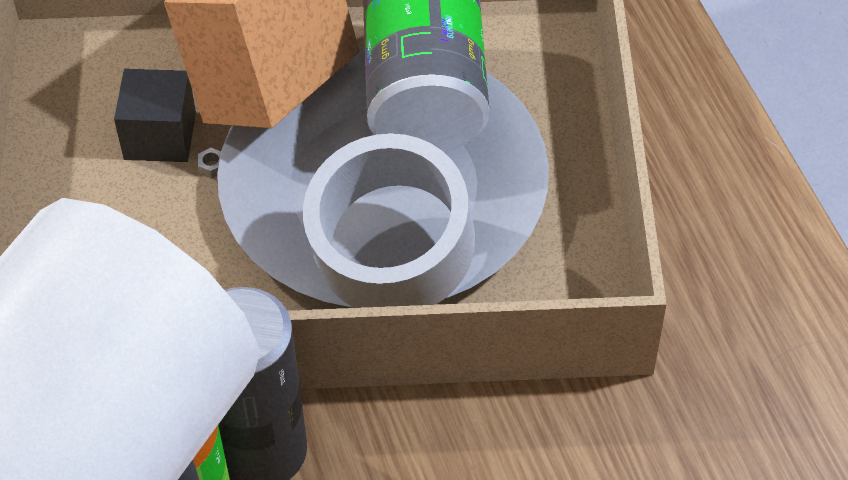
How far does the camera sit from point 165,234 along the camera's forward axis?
3.623 ft

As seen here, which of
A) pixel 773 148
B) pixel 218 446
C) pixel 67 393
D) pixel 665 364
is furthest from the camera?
pixel 773 148

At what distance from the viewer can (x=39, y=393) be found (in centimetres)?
60.5

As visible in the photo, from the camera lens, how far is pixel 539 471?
3.323 feet

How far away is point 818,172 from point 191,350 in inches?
56.44

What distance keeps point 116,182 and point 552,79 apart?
11.37 inches

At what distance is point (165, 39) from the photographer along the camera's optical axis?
1.20 metres

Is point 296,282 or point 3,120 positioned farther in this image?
point 3,120

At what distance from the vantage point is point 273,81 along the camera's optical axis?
1.08 meters

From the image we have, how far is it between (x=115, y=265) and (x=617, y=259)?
511 millimetres

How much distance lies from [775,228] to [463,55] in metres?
0.22

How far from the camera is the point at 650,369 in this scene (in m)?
1.04

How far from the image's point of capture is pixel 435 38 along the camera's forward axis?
1072 mm

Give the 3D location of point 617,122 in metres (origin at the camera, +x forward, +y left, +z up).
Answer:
(1.119, -0.121, 0.073)

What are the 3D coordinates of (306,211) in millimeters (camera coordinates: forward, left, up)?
(1026, 67, 16)

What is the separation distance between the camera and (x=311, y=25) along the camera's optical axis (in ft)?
3.63

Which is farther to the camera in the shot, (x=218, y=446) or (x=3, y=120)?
(x=3, y=120)
